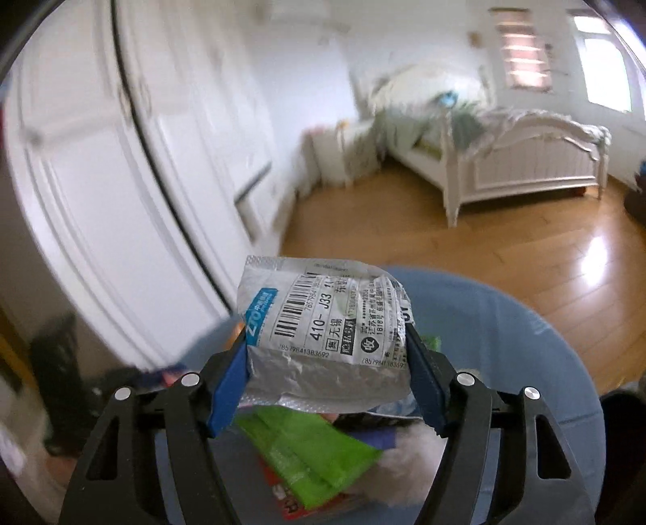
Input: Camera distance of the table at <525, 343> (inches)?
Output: About 8.6 inches from the camera.
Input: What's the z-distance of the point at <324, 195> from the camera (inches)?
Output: It's 97.8 inches away.
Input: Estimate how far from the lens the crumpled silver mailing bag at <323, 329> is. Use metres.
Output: That's 0.107 metres.
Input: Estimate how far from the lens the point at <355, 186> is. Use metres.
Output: 2.467 metres from the camera.
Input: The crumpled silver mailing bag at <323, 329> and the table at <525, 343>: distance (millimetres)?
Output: I'd say 270 millimetres.
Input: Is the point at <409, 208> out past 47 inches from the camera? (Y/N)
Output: Y
